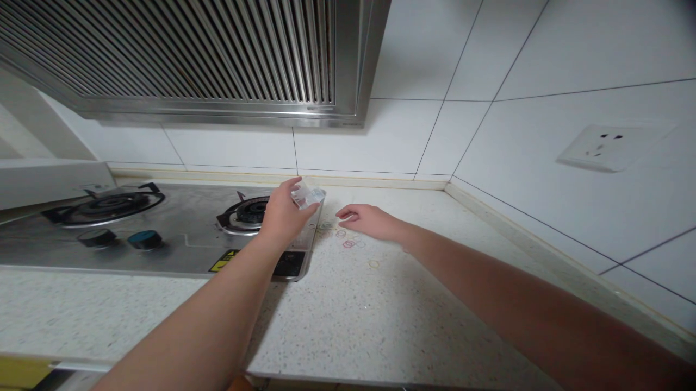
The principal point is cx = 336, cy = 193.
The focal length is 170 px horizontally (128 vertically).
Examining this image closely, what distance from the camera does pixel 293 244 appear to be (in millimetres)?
354

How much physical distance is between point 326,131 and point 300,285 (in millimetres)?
542

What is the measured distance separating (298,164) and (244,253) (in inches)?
18.86

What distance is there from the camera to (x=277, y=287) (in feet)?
0.900

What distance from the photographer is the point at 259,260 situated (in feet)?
0.737

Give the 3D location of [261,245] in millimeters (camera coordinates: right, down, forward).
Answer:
(-107, 99, 242)

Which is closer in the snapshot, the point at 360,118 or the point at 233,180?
the point at 360,118

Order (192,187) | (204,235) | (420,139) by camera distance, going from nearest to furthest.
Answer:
1. (204,235)
2. (420,139)
3. (192,187)

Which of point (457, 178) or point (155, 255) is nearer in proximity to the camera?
point (155, 255)

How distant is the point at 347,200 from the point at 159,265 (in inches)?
17.98

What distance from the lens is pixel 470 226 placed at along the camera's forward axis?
450mm

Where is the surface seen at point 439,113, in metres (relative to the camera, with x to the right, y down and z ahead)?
(0.309, -0.318, 0.511)

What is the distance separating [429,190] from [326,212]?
0.443 meters

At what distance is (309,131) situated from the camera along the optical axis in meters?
0.560

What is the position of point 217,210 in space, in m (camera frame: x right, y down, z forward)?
(-0.335, 0.064, 0.479)

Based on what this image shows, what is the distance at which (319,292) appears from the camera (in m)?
0.269

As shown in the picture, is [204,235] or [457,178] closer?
[204,235]

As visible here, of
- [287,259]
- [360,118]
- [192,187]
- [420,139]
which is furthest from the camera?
[192,187]

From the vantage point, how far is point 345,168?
65.2 centimetres

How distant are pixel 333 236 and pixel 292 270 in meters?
0.127

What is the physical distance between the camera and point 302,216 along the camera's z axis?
0.949 feet

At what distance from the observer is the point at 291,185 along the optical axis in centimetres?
30.6

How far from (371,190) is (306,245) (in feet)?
1.270
